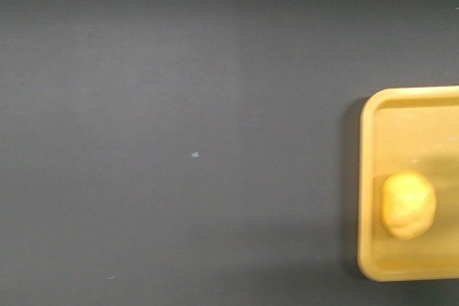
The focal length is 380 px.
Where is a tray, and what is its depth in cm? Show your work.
Location: (455, 135)
Endpoints: (439, 87), (439, 278)
Size in pixels = 278 - 87 = 191 px
True size ≈ 26.4 cm
Distance from the camera = focal length × true size / size in pixels = 380 × 26.4 / 191 = 52.5 cm
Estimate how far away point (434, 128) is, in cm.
51.8
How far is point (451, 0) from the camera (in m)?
0.495
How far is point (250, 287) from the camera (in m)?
0.557
